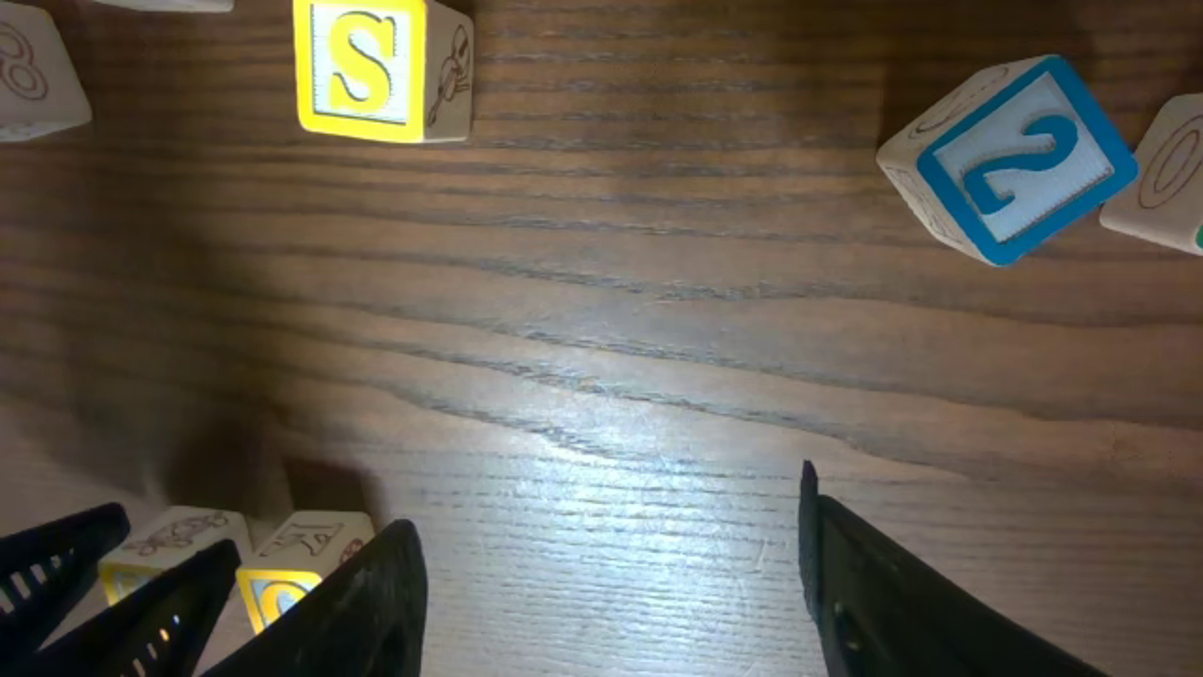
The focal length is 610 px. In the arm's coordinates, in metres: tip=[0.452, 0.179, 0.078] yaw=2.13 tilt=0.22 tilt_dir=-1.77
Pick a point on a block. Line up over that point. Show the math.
Block: at (382, 47)
Going straight down, the gripper lands at: (644, 379)
Error right in the picture: about -0.055 m
Error up in the picture: about 0.083 m
Picture right, in the arm's axes = (cos(yaw), sin(yaw)) = (cos(2.13), sin(2.13)) = (-0.531, 0.848)
Picture up, in the arm's axes = (-sin(yaw), cos(yaw)) = (-0.848, -0.531)
Move = error right * picture right + error up * picture up = -0.055 * (-0.531, 0.848) + 0.083 * (-0.848, -0.531) = (-0.041, -0.091) m
New position = tip + move = (0.452, 0.179) + (-0.041, -0.091) = (0.411, 0.088) m
Distance to move = sqrt((-0.041)^2 + (-0.091)^2) = 0.100 m
Lined up before moving (within 0.02 m)? 0.100 >= 0.02, so no
